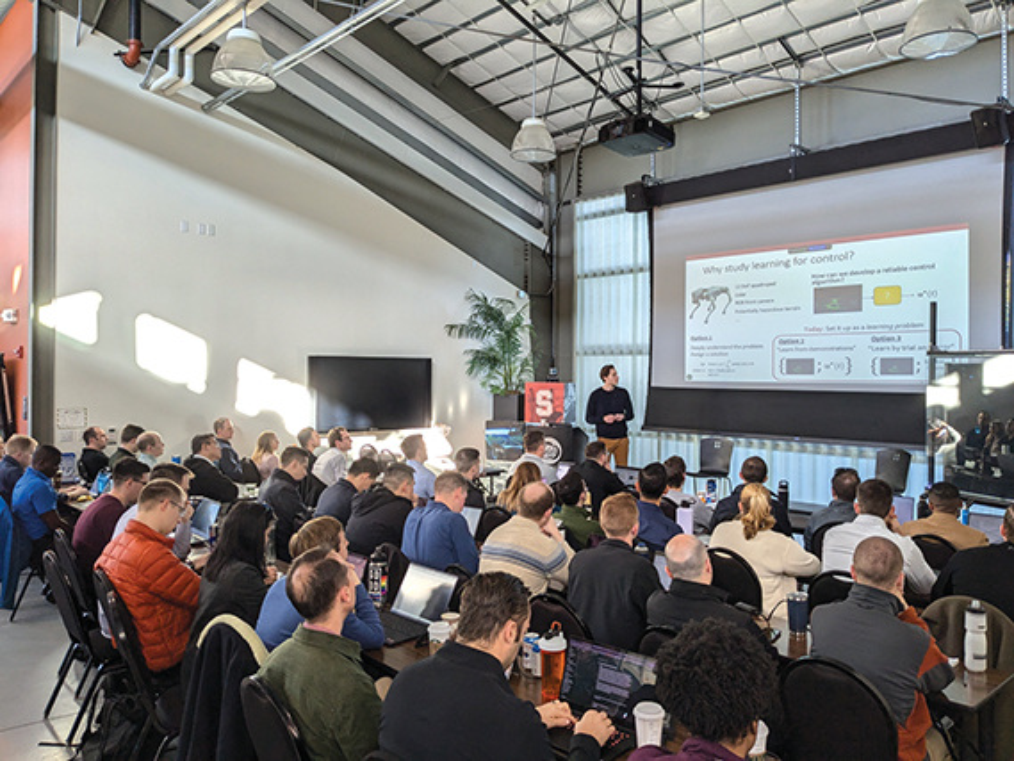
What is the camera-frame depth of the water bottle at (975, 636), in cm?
268.8
